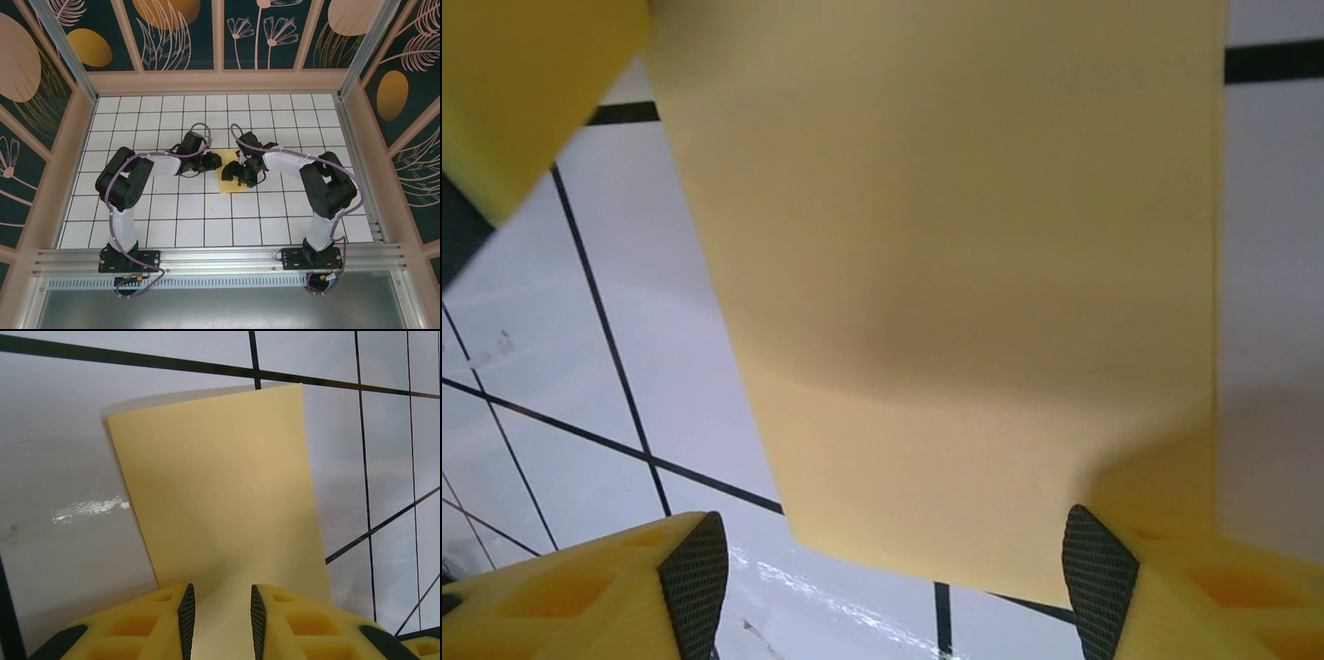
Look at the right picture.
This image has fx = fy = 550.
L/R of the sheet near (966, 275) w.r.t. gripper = right
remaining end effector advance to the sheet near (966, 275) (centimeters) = 1.7
